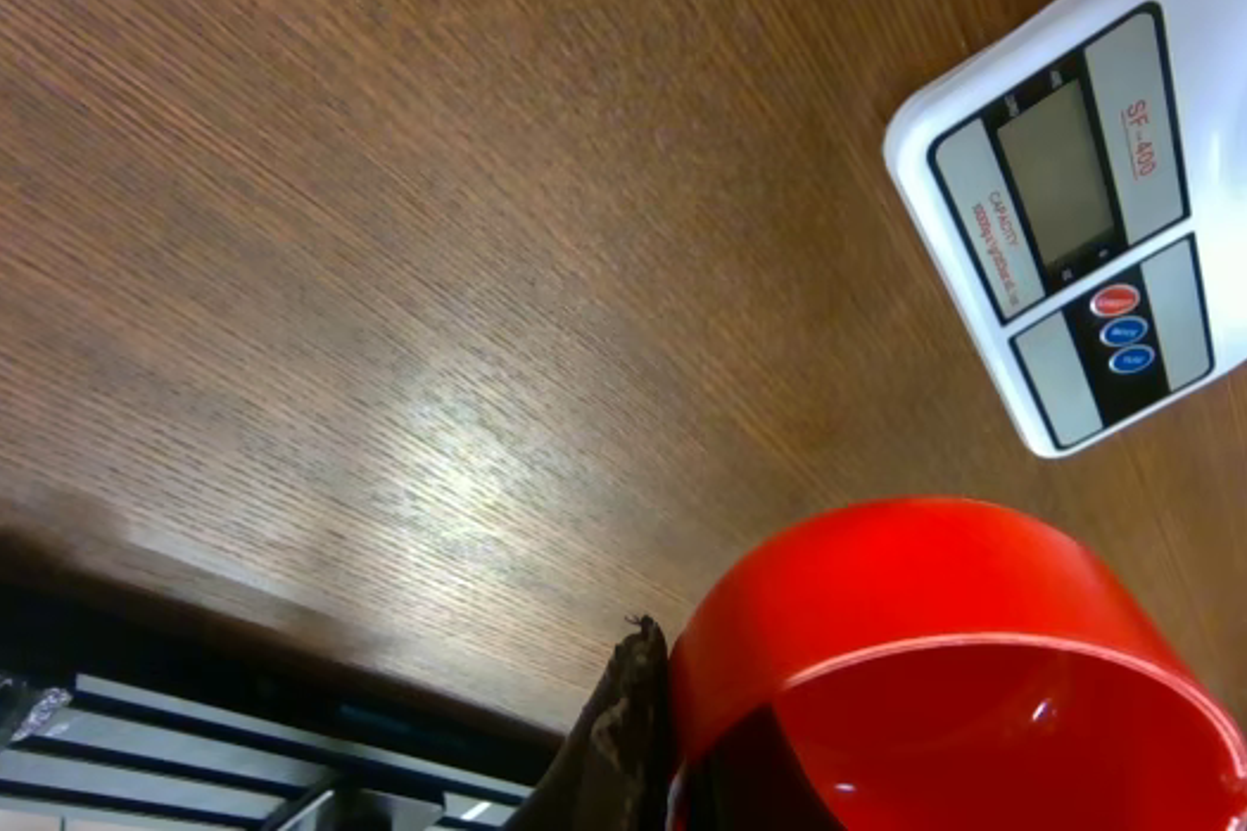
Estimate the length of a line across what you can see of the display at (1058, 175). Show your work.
True size ~ 2.1 cm
Edge pixels: (1018, 190), (1101, 161)
Apparent size = sqrt((1101 - 1018)**2 + (190 - 161)**2) = 88 px
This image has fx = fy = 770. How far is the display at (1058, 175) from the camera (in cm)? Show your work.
Distance = focal length * true size / apparent size = 770 * 2.1 / 88 = 18.4 cm
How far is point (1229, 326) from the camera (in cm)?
24.1
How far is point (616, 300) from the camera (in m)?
0.19
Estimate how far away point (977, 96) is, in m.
0.17
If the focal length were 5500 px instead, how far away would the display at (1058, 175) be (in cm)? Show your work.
Distance = focal length * true size / apparent size = 5500 * 2.1 / 88 = 131.2 cm
